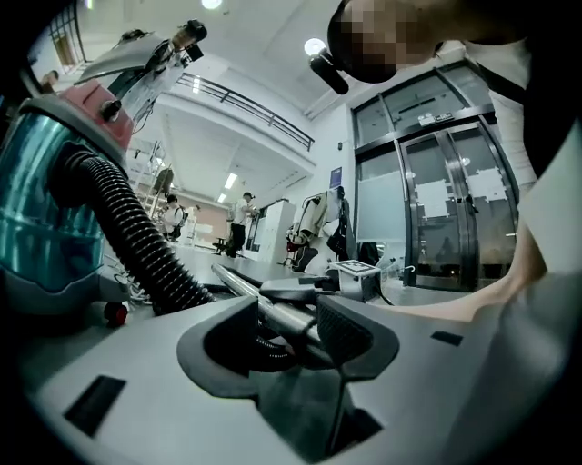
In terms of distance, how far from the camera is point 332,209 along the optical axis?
86.20 inches

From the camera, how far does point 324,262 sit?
74.75 inches

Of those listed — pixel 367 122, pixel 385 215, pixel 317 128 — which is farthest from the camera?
pixel 317 128

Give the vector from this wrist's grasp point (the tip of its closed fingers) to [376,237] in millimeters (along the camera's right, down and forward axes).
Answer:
(1448, 64, 1983)

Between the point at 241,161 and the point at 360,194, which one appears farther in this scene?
the point at 241,161

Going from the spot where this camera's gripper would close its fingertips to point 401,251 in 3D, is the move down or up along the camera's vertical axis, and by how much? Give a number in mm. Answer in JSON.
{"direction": "down", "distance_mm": 253}

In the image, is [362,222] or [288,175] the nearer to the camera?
[362,222]

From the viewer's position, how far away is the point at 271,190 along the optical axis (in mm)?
5031

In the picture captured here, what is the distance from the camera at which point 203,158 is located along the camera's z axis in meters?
3.61

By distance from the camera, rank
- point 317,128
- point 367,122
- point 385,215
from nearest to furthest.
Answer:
1. point 385,215
2. point 367,122
3. point 317,128

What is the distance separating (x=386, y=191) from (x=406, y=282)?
5.150 feet

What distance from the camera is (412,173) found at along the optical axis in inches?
68.40

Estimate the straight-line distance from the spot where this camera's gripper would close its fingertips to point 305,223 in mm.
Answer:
2256

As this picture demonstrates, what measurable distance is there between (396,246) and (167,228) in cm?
434.9

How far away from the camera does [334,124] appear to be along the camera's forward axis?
10.667ft

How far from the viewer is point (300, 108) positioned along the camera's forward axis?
144.12 inches

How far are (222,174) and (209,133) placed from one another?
2098 millimetres

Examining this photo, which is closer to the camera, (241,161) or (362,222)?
(362,222)

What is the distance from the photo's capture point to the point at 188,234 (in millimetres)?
4387

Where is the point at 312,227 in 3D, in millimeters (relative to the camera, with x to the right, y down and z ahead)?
(372, -50, 2225)

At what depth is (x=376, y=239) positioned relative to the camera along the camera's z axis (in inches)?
81.63

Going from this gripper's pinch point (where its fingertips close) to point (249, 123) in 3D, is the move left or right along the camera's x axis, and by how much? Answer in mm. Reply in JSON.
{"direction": "left", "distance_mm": 852}

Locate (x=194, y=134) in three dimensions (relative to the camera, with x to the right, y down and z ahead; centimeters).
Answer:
(-235.2, -236.9, 257.2)

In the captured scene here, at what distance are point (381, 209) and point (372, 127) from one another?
7.669 ft

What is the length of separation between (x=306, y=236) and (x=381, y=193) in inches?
62.69

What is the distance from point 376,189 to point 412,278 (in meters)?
1.67

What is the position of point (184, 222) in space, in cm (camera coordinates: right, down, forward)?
(-251.9, -20.4, 281.6)
